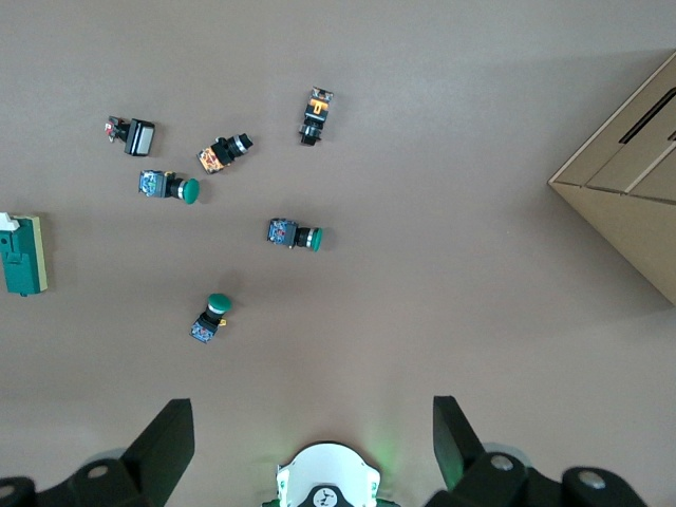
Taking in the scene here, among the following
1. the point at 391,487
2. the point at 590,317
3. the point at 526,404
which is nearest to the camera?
the point at 590,317

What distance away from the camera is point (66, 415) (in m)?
0.731

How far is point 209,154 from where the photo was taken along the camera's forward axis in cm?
58.1

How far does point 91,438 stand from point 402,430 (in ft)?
1.871

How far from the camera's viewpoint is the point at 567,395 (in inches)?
27.87

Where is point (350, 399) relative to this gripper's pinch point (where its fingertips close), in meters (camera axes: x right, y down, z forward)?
(0.028, 0.194, 0.551)

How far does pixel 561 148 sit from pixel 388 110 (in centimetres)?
26.3

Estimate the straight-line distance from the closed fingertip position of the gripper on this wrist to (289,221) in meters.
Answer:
0.465

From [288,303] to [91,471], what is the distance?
56.7 cm

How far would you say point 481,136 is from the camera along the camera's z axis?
1.958 ft

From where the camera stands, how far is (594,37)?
560 mm

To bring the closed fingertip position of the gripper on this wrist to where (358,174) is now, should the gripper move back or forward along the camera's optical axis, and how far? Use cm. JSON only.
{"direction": "forward", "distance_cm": 44.9}

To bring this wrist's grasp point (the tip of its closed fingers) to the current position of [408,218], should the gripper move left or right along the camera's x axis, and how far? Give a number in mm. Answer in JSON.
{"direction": "right", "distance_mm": 115}

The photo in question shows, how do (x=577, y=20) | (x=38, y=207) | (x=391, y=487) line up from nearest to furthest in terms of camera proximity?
(x=577, y=20), (x=38, y=207), (x=391, y=487)

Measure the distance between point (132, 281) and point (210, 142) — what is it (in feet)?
0.861

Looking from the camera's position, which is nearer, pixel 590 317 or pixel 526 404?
pixel 590 317

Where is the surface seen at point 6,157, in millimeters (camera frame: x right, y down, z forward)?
(-502, -146, 609)

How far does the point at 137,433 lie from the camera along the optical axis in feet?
2.424

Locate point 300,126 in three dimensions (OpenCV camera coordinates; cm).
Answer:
(-5.8, -18.8, 59.5)

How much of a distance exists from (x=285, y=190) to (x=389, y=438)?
1.563ft

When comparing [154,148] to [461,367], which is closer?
[154,148]

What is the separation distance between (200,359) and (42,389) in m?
0.293

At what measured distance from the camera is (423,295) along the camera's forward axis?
0.662 m

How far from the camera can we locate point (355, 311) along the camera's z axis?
0.671 meters

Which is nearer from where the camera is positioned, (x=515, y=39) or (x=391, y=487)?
(x=515, y=39)

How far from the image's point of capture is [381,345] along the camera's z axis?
68.7cm

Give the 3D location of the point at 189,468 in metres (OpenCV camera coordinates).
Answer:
(-0.282, 0.399, 0.758)
